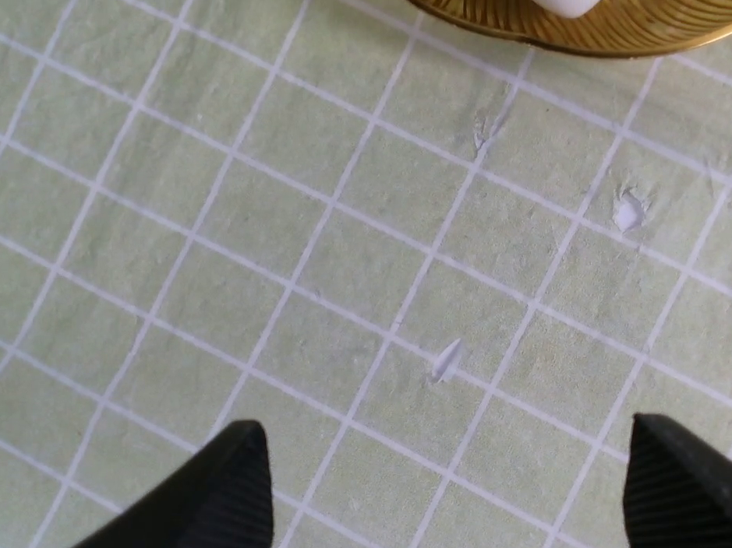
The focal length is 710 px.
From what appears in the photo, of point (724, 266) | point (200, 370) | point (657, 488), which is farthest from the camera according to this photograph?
point (200, 370)

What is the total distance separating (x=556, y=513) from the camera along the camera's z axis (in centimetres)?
28.6

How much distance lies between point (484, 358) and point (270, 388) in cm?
9.3

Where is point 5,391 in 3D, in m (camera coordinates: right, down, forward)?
(-0.157, 0.051, 0.323)

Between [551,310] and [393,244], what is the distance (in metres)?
0.07

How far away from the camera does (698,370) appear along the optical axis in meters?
0.28

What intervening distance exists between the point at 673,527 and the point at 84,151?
29.8 centimetres

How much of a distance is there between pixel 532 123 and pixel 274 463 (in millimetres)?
182

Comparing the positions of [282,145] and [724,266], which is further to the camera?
[282,145]

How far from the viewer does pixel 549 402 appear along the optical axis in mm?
289

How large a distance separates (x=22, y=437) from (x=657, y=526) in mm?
294

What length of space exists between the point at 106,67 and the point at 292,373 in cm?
16.0

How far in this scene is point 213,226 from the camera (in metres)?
0.32

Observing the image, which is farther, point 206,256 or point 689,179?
point 206,256

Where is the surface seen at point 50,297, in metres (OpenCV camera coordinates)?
(-0.137, 0.011, 0.323)

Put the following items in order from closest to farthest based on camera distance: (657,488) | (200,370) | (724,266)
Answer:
1. (657,488)
2. (724,266)
3. (200,370)

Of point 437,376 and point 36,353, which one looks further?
point 36,353

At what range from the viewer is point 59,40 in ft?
1.09

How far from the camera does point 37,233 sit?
32.6cm

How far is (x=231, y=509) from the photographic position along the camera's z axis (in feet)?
0.33

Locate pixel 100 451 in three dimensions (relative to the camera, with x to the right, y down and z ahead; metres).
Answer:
(-0.114, 0.077, 0.316)

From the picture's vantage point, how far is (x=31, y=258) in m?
0.33

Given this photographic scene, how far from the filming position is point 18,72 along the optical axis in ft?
1.09
